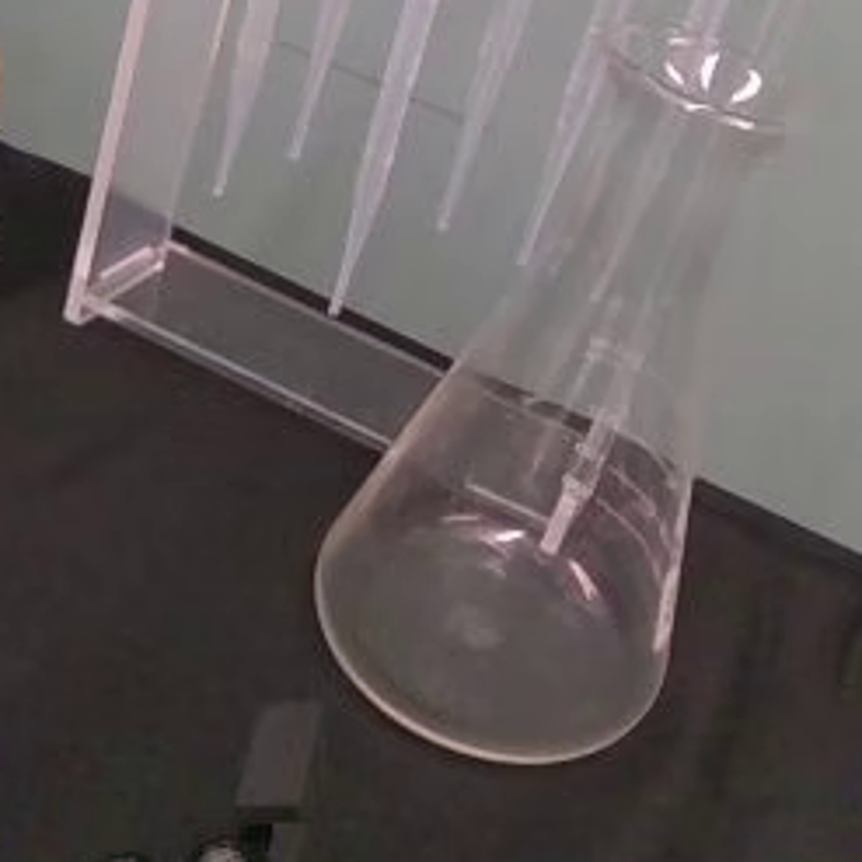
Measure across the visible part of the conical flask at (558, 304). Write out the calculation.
Physical span ~ 15.5 cm
Edges: (463, 750), (615, 37)
Apparent span = sqrt((615 - 463)**2 + (750 - 37)**2) = 729 px
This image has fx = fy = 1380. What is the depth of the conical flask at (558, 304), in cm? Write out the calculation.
Distance = focal length * physical span / apparent span = 1380 * 15.5 / 729 = 29.3 cm
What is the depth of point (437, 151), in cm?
66.0
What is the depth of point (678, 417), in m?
0.294
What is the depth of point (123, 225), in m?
0.394
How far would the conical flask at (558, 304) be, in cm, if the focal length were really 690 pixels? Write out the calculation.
Distance = focal length * physical span / apparent span = 690 * 15.5 / 729 = 14.7 cm
